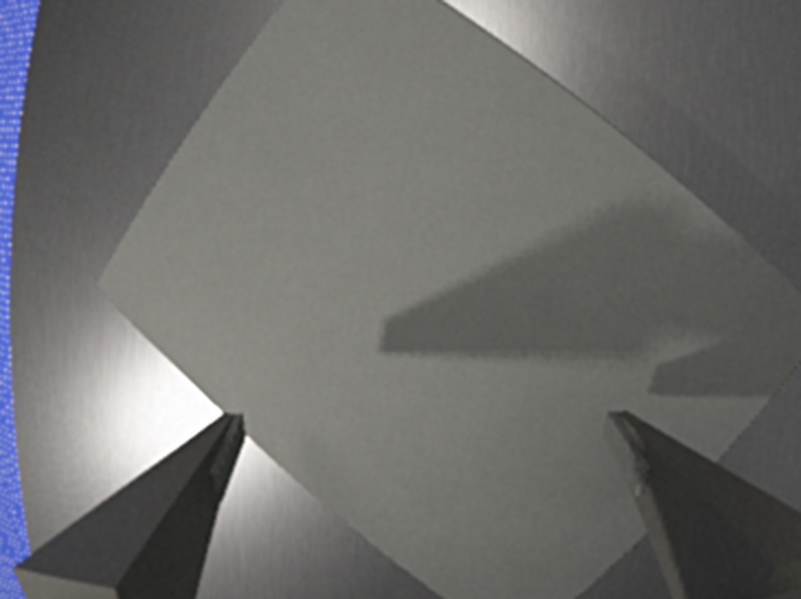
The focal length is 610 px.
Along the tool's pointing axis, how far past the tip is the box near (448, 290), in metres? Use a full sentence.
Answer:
The gripper's remaining advance to be level with the box near (448, 290) is 0.03 metres.
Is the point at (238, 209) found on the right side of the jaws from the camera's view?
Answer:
No
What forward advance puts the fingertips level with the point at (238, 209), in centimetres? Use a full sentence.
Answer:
Measured along the approach axis, the fingertips are short of the point at (238, 209) by 5 centimetres.
